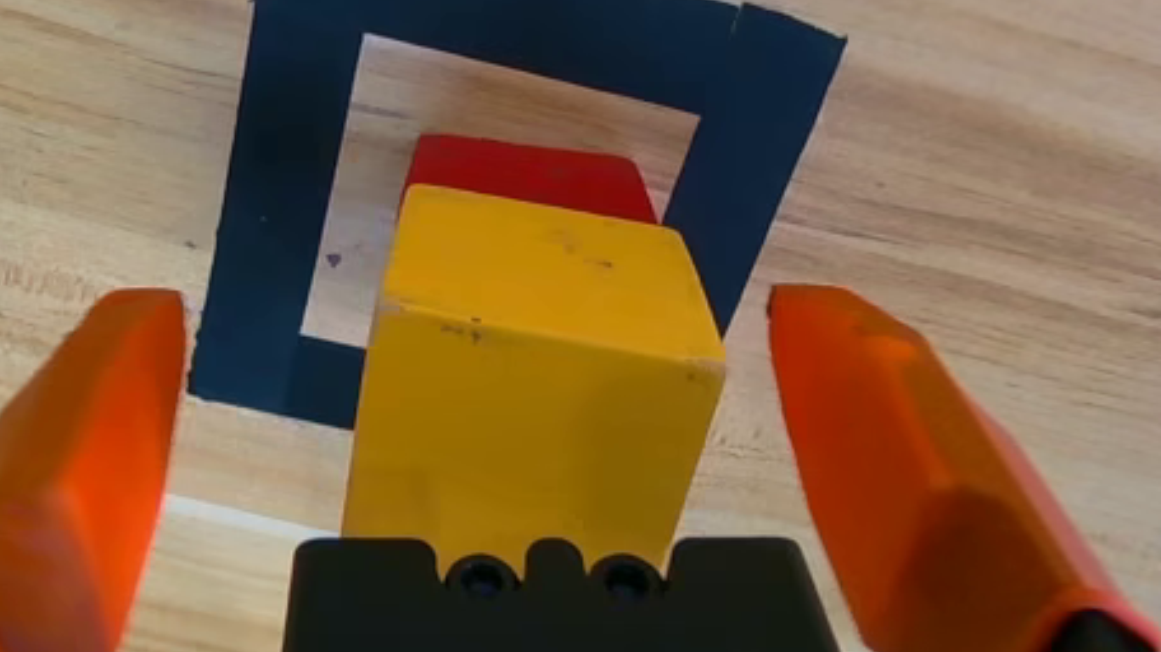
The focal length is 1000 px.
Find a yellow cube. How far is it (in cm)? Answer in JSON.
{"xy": [546, 357], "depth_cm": 11.0}
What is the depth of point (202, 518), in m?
0.222
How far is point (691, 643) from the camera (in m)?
0.074
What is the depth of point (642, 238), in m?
0.133
